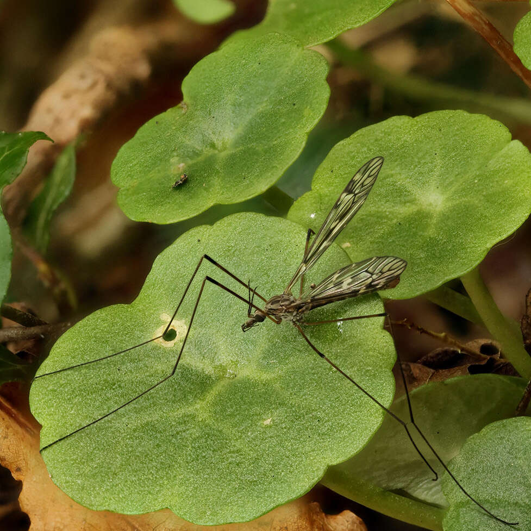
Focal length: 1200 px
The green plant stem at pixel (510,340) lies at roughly 11.6 centimetres from the camera.
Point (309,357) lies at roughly 10.4 centimetres from the camera.
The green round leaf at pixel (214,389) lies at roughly 10.5 centimetres from the camera.
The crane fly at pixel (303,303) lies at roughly 10.5 centimetres from the camera.
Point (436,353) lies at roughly 13.2 centimetres from the camera.
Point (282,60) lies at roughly 12.1 centimetres from the camera.
